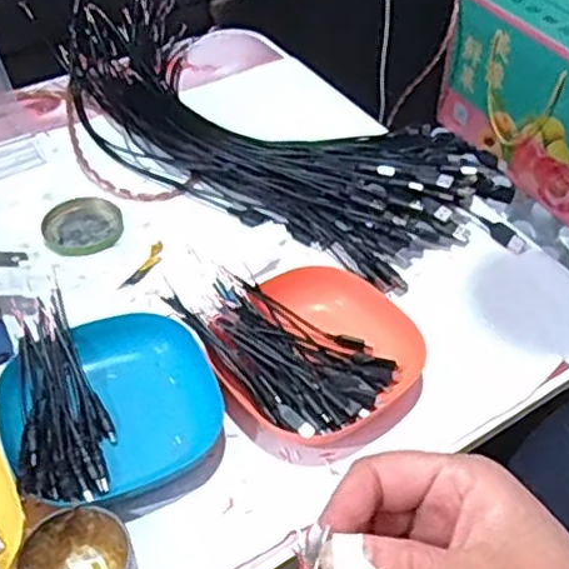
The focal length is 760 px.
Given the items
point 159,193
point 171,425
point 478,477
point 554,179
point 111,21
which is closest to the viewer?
point 478,477

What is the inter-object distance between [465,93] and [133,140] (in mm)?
624

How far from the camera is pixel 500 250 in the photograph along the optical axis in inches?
25.27

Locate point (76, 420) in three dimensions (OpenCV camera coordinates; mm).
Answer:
(-136, 89, 502)

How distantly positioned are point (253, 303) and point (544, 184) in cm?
69.6

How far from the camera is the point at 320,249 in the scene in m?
0.645

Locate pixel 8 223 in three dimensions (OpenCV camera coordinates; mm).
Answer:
(-241, -53, 671)

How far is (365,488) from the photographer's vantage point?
0.285 m

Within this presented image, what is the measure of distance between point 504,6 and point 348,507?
3.056 ft

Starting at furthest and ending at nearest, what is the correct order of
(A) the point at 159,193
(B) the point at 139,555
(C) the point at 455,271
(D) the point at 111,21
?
(D) the point at 111,21
(A) the point at 159,193
(C) the point at 455,271
(B) the point at 139,555

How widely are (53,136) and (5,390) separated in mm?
330

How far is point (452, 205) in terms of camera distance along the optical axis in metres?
0.657

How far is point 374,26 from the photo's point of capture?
3.451ft

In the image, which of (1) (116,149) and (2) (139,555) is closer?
(2) (139,555)

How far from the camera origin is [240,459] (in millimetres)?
503

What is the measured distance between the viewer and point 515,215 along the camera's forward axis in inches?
43.86

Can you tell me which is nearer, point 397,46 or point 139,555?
point 139,555

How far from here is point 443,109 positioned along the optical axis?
1.224 metres

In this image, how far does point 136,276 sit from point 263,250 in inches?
4.14

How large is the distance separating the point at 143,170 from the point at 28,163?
11.4 centimetres

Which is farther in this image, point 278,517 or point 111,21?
point 111,21

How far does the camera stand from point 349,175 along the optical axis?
2.212 feet

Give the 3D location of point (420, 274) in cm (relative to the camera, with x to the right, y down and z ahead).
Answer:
(11.2, -0.8, 62.2)
